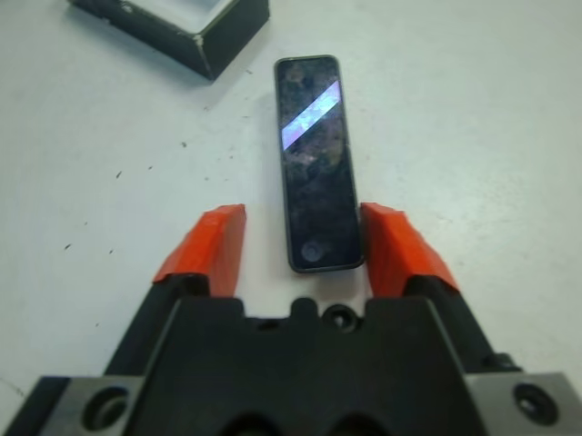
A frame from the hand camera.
- Determine whether the spot at pixel x=20, y=24 is positioned farther from the camera than the spot at pixel x=451, y=194. Yes or no?
- yes
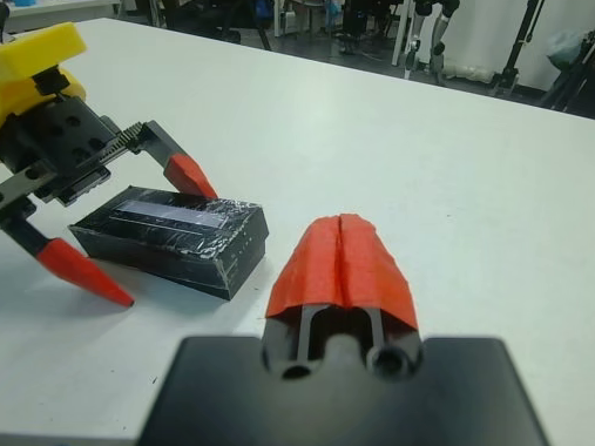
- Determine whether the spot at pixel x=107, y=428 is positioned farther from the camera than the spot at pixel x=244, y=205. Yes or no?
- no
